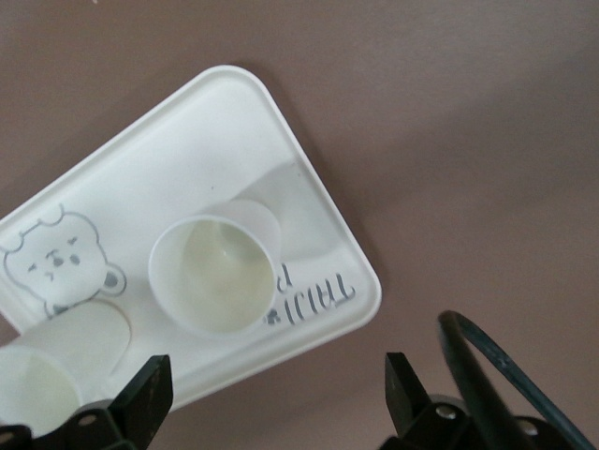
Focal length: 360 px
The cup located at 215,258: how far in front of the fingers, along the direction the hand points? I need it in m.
0.135 metres.

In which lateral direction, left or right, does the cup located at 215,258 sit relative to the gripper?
Left.

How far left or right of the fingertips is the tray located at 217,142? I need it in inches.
2.0 inches to the left.

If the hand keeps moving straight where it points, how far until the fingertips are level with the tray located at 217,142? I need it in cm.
11.8 centimetres.

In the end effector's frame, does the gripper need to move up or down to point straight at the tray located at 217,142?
Up.

